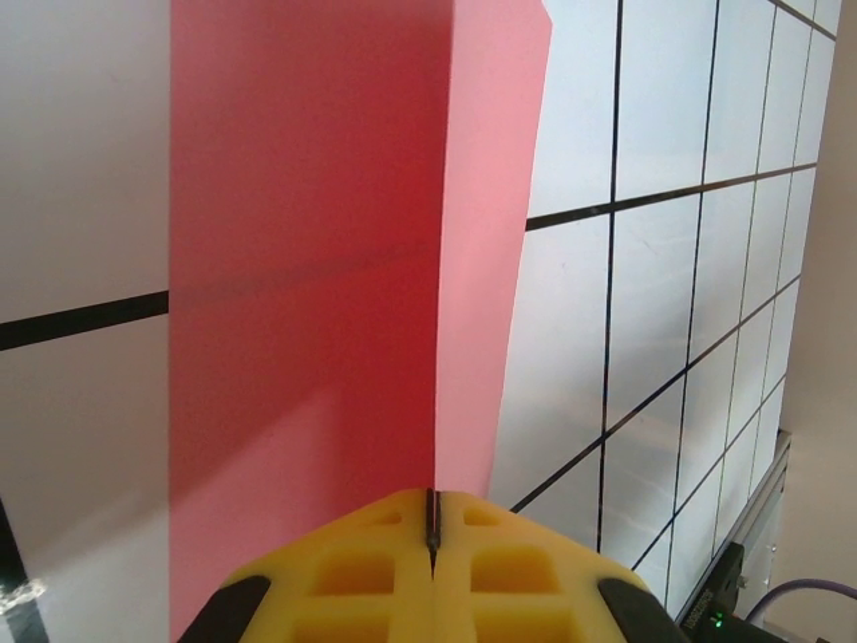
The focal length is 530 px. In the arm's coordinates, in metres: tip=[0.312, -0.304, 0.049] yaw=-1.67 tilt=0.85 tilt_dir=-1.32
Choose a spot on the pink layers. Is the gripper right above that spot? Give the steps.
Pink layers: at (308, 268)
Where the gripper would land: (310, 454)
Error right in the picture ≈ 0.001 m
Error up in the picture ≈ 0.041 m
Picture right, in the arm's axes = (cos(yaw), sin(yaw)) = (cos(-1.67), sin(-1.67)) = (-0.099, -0.995)
Picture up, in the arm's axes = (-sin(yaw), cos(yaw)) = (0.995, -0.099)
Move = error right × picture right + error up × picture up = 0.001 × (-0.099, -0.995) + 0.041 × (0.995, -0.099) = (0.041, -0.005) m
New position = tip + move = (0.312, -0.304) + (0.041, -0.005) = (0.353, -0.309) m
Distance to move = √(0.041² + (-0.005)²) = 0.041 m
Lined up (within 0.02 m)? 0.041 ≥ 0.02, so no
